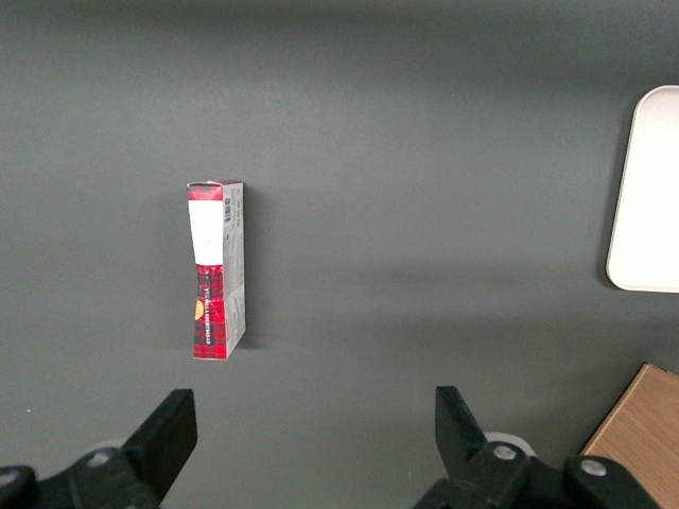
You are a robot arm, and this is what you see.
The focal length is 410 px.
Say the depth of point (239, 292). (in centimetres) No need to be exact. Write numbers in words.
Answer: fifty-one centimetres
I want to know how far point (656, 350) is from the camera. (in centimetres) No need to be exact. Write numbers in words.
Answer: fifty-seven centimetres
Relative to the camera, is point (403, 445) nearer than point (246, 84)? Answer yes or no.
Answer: no
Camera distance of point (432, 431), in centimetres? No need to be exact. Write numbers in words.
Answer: sixty-two centimetres
